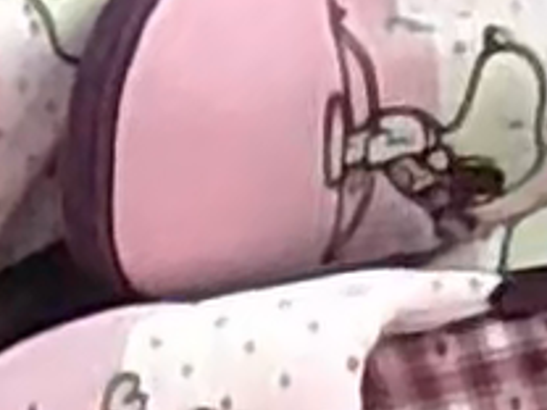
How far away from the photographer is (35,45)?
0.47 m

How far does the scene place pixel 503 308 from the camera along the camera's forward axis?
0.47 m

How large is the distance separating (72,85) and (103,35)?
16 millimetres

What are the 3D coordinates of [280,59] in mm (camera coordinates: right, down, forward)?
(2, -36, 474)

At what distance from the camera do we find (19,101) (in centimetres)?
47.5

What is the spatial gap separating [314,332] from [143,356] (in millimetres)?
44

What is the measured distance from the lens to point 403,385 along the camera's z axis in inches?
18.36

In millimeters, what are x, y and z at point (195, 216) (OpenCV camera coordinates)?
(-19, 3, 470)

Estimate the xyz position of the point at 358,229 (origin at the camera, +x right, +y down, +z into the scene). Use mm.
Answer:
(22, 6, 487)

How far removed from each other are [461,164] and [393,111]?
0.03 meters

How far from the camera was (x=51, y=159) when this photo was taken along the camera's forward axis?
498 mm

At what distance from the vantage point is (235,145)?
47.0 centimetres

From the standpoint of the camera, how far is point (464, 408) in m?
0.46

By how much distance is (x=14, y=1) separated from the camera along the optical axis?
1.539 feet

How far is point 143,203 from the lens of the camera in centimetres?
46.4

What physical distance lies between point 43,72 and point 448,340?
0.12 metres
